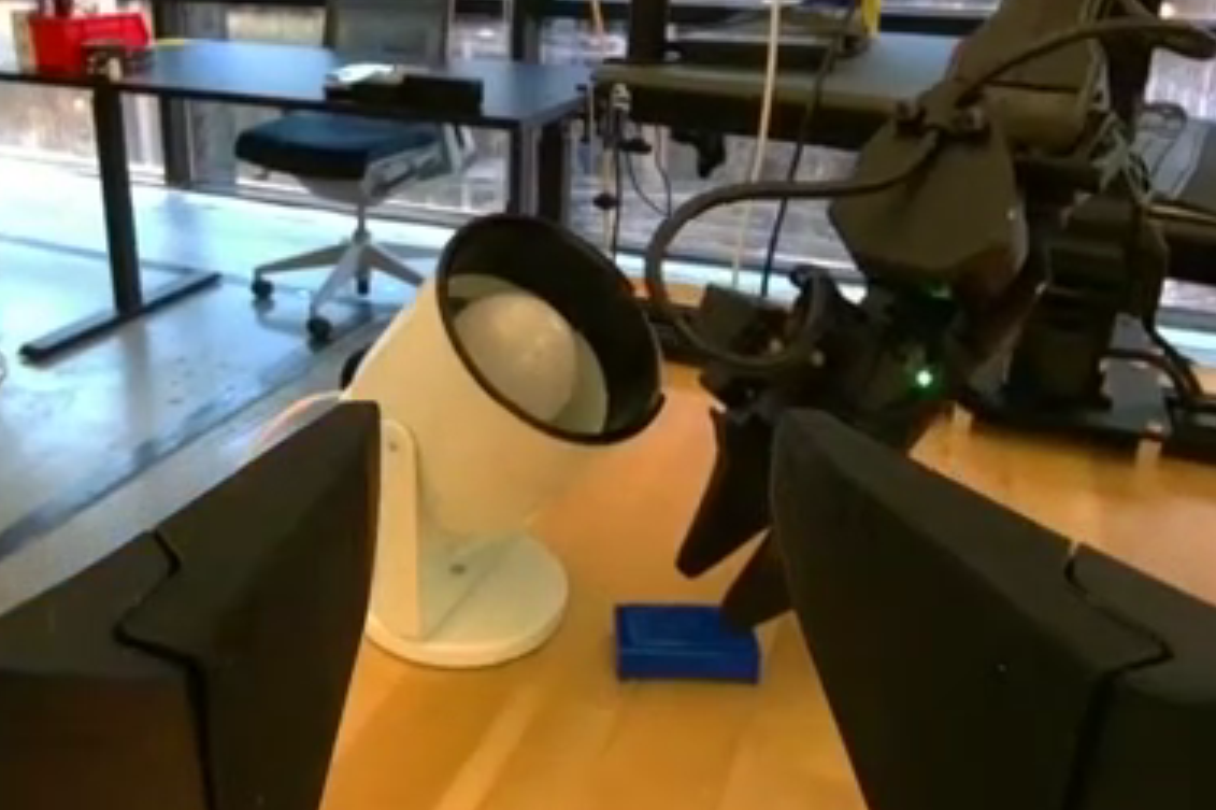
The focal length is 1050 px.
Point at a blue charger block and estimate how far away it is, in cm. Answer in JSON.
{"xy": [678, 643], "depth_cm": 45.8}
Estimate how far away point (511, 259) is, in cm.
46.8
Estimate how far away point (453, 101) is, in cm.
209.5
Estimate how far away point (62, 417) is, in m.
2.530
